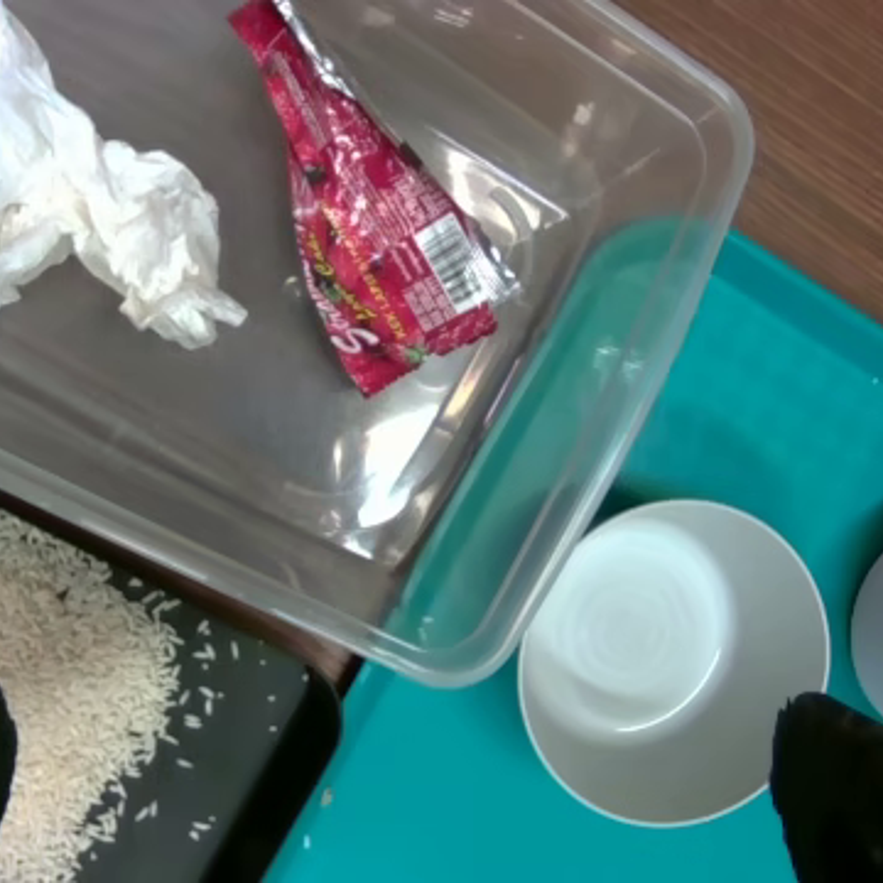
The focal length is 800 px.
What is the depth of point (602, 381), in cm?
23.1
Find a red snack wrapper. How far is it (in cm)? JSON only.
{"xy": [403, 271], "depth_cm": 28.4}
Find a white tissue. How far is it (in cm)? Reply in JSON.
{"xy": [64, 192], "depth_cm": 23.9}
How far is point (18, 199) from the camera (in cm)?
23.5
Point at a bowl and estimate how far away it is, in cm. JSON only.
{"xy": [675, 646], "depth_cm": 33.2}
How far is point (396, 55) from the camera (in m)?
0.30
